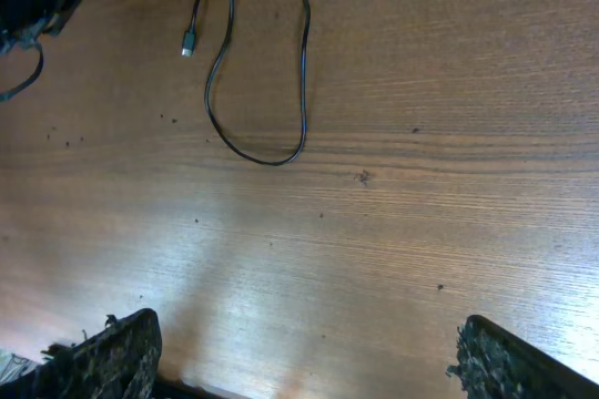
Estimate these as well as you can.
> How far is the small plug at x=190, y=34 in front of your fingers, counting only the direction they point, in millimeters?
Roughly 290 millimeters ahead of the tips.
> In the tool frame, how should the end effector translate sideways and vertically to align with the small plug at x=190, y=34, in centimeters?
In the end effector's frame, pointing the fingers straight at the small plug at x=190, y=34 calls for a shift of 11.6 centimeters left and 7.2 centimeters up.
